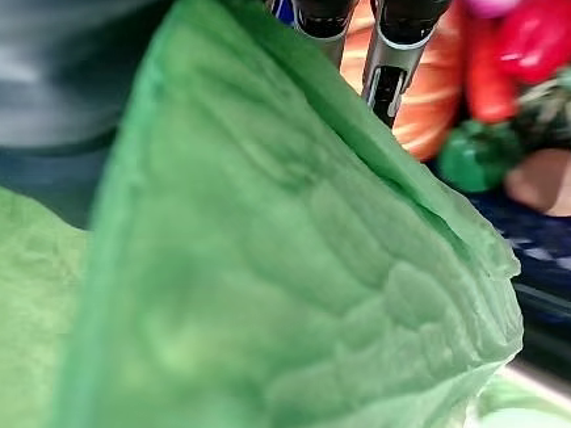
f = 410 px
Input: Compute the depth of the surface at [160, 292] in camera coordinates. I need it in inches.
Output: 3.6 in
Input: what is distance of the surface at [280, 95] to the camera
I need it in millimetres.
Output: 72 mm
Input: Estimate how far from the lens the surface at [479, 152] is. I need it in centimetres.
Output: 51.7 cm
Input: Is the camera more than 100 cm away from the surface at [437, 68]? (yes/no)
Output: no
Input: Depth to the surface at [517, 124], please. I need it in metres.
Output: 0.517 m
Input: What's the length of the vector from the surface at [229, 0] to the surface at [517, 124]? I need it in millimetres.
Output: 546 mm
